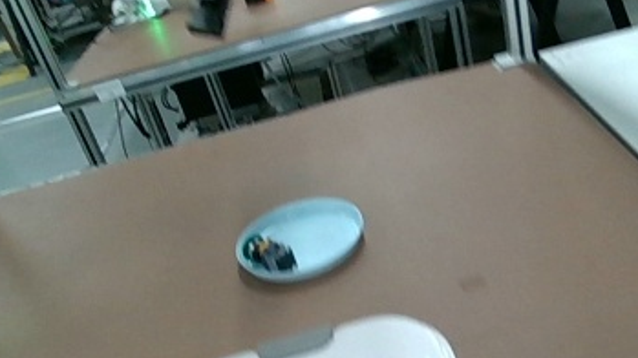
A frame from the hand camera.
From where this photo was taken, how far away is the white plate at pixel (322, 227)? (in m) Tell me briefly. Depth: 1.012 metres.
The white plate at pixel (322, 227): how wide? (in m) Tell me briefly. Close to 0.180 metres.
